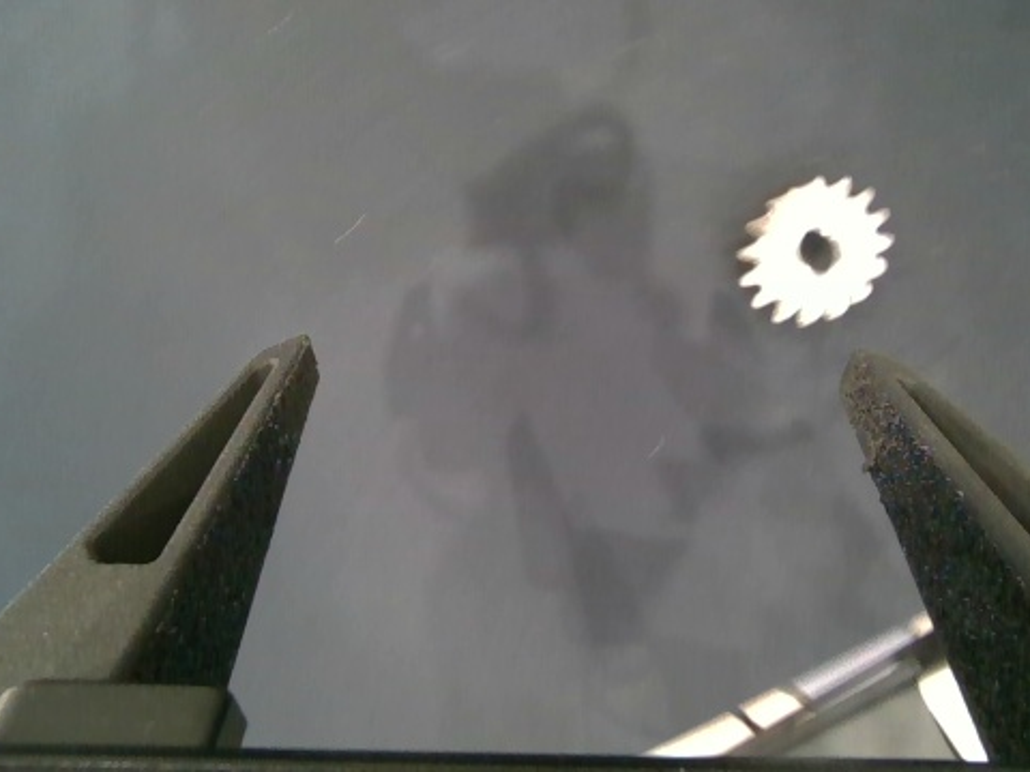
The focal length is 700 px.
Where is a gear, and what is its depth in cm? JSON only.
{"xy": [818, 245], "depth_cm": 21.2}
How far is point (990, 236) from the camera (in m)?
0.229
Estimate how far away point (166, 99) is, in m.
0.220
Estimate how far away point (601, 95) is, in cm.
21.9
